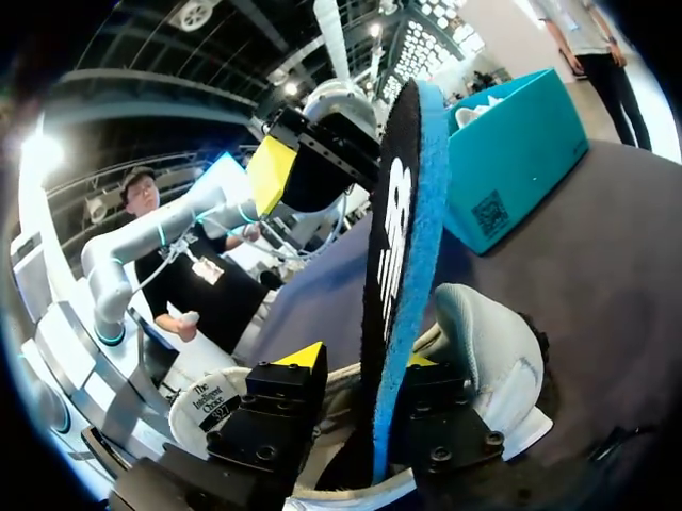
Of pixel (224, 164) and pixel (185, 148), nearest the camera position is pixel (224, 164).
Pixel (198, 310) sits 733 mm from the camera.
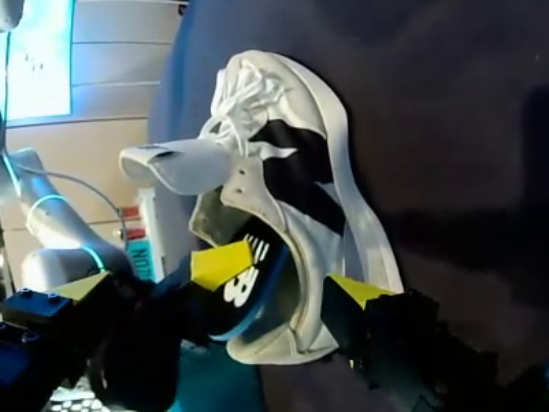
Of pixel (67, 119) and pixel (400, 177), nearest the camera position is pixel (400, 177).
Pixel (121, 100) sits 1974 mm from the camera.
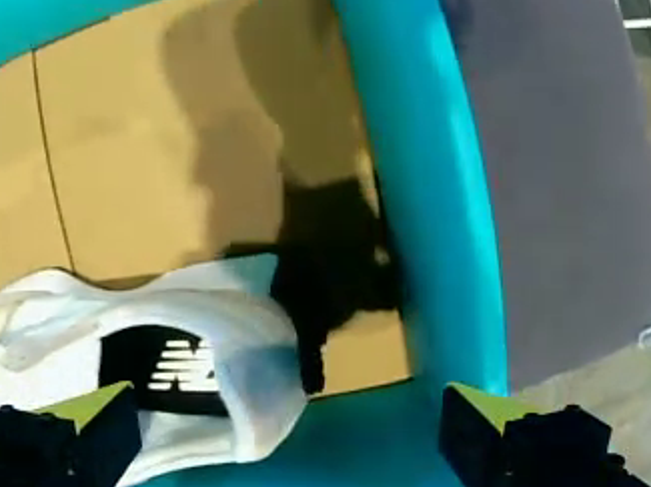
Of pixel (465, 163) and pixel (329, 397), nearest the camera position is pixel (465, 163).
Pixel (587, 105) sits 258 mm from the camera.
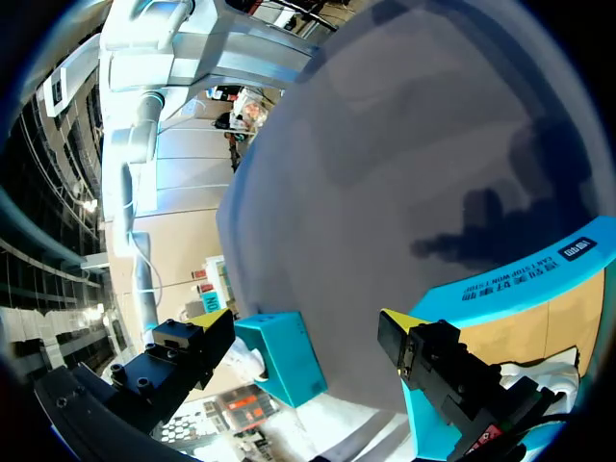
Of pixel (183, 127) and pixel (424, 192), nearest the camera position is pixel (424, 192).
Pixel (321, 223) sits 480 mm from the camera.
